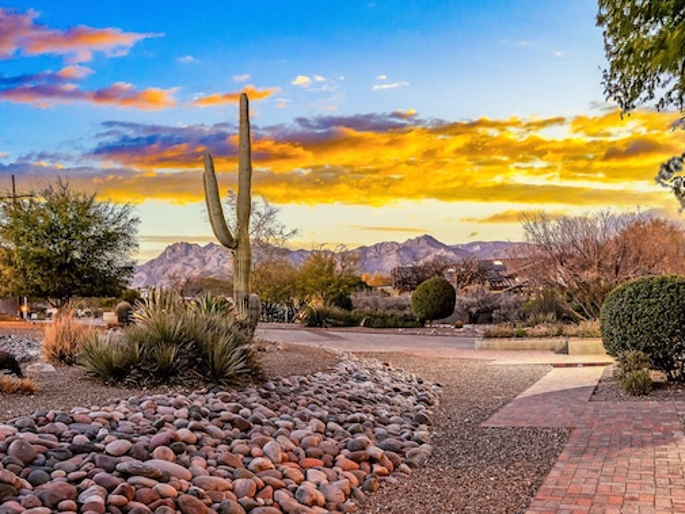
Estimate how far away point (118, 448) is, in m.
5.430
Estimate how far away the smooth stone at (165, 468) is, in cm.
527.7
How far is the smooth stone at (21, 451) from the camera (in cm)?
505.1
